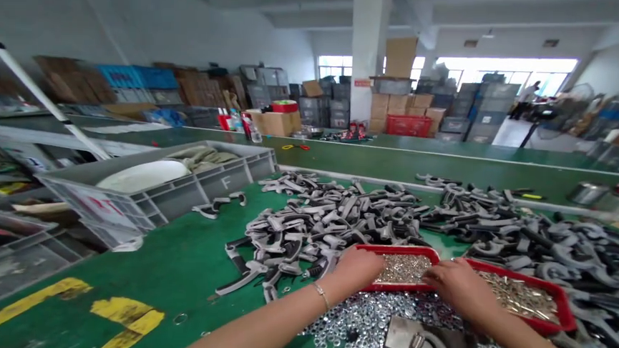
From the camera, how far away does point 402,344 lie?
0.28 m

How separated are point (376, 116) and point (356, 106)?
1.904 ft

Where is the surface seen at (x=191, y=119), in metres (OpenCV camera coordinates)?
(-1.046, -0.626, 2.559)

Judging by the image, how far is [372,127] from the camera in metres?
4.46

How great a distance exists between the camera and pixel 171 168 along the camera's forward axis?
0.98 meters

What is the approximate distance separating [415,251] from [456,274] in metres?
0.18

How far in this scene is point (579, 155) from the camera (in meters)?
1.42

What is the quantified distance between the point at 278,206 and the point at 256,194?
5.90 inches

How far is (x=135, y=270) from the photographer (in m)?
0.57

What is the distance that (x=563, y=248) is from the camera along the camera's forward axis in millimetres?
332

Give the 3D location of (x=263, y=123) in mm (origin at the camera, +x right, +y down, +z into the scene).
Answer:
(-322, -491, 1988)

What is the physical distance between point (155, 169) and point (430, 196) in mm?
1064

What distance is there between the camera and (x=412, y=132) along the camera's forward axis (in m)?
3.64

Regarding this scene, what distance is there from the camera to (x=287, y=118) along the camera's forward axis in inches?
76.16

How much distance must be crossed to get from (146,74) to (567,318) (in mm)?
3515

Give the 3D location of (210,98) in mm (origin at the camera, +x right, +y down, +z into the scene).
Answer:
(-2522, -2608, 7511)

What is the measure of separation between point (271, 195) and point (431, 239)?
61.8 centimetres

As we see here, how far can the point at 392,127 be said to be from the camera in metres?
3.79
